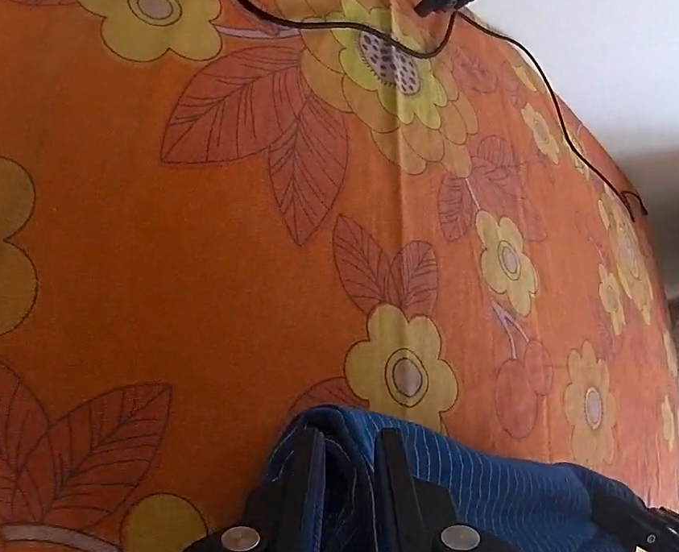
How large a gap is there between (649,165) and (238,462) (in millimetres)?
735

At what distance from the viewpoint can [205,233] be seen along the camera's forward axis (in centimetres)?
17.7

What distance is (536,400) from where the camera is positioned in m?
0.28

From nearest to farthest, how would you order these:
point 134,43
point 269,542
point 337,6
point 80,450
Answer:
point 269,542
point 80,450
point 134,43
point 337,6

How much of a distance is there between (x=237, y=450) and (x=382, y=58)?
249 millimetres

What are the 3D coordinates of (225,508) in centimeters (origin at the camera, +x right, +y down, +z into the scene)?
(-3.8, 7.5, 14.6)

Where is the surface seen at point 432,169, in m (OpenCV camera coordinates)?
(0.054, -0.063, 0.285)

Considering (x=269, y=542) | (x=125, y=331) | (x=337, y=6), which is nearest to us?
(x=269, y=542)

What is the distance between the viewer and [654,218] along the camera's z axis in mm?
755

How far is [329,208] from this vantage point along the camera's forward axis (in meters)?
0.22

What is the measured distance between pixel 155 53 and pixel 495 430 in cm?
24.7

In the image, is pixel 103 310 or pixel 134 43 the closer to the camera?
pixel 103 310

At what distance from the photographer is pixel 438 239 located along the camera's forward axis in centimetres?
26.6

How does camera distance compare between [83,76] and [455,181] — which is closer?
[83,76]

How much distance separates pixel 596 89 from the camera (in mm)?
524

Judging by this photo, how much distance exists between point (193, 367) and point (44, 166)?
8.7 centimetres

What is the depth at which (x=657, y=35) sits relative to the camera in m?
0.43

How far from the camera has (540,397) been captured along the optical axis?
0.29 meters

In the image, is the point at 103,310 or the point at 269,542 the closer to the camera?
the point at 269,542

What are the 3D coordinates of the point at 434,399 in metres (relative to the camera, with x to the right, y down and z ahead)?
(0.044, 0.057, 0.224)

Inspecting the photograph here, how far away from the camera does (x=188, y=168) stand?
181mm

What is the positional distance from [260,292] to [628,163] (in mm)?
674

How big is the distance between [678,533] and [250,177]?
0.28 m
